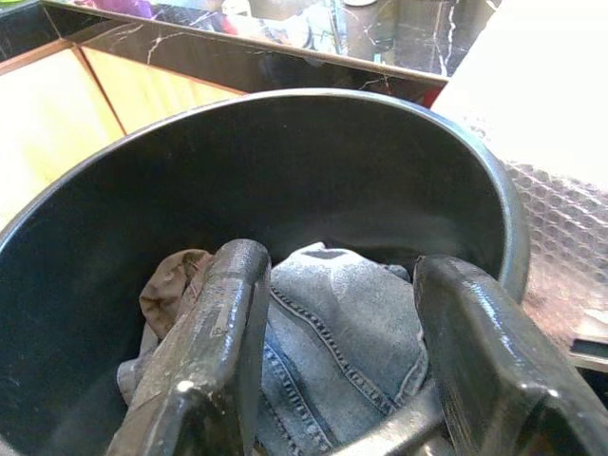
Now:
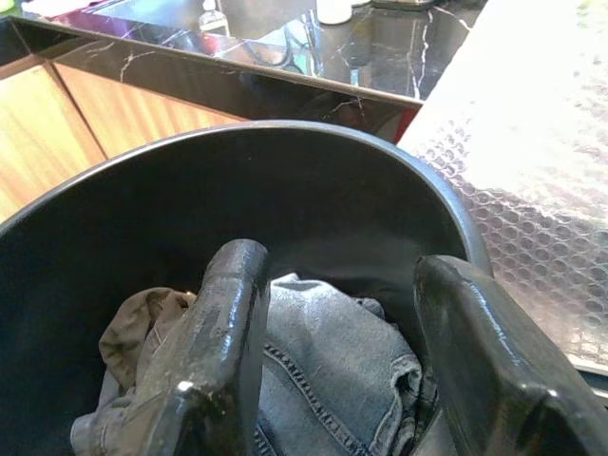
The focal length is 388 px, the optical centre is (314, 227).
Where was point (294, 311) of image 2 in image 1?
[322, 276]
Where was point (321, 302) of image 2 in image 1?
[347, 269]
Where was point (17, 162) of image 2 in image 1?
[45, 144]
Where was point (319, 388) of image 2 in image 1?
[346, 347]
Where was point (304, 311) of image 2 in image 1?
[331, 277]
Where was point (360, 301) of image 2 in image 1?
[386, 267]
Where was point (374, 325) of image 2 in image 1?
[401, 287]
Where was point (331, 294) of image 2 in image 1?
[357, 261]
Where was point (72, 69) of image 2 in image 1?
[100, 53]
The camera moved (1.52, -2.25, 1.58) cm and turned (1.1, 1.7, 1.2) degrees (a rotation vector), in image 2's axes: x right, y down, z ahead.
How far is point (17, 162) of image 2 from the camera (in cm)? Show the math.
In image 1: (45, 144)
Lens distortion: too large to triangulate
Estimated depth: about 104.5 cm
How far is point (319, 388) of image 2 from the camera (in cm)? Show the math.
In image 1: (346, 347)
Lens distortion: small
Corrected for the turn = (346, 347) rotated by (-1.1, -1.7, -1.2) degrees = (337, 354)
Shift in y = 354 - 388 = -34 px
Pixels from centre = 354 - 227 = 127 px
Depth = (focal length * move down - pixels from centre * move ahead) / shift = (388 * (-2.25) - 127 * 1.58) / (-34) = (-873 - 200.66) / (-34) = -1073.66 / (-34) = 31.6 cm
